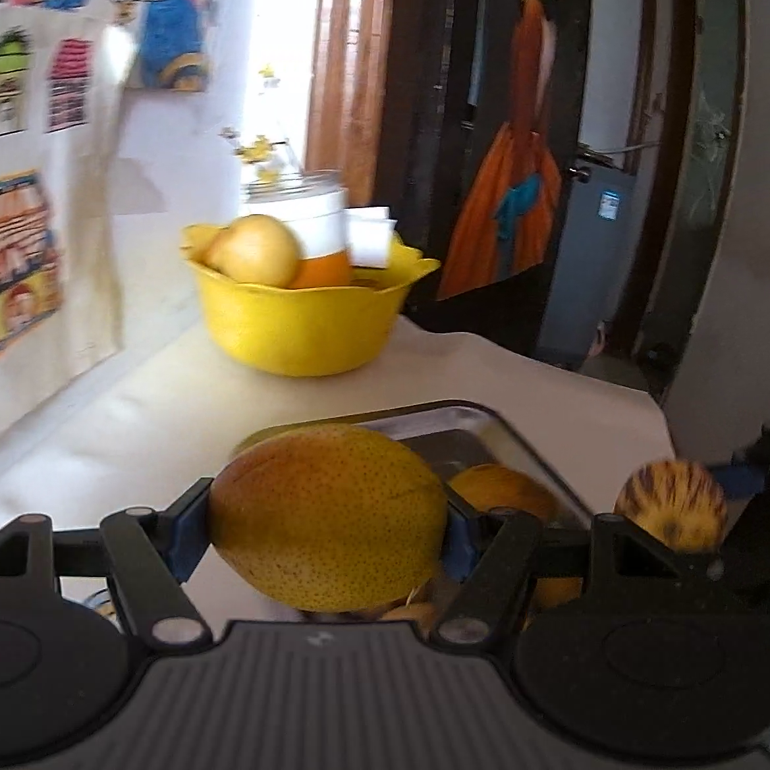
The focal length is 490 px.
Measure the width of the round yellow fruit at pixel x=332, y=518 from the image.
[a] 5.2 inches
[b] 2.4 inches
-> b
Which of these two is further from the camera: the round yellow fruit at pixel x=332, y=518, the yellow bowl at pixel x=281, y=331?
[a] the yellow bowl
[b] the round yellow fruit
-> a
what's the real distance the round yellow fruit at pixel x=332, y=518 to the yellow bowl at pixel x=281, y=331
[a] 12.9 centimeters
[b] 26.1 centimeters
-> b
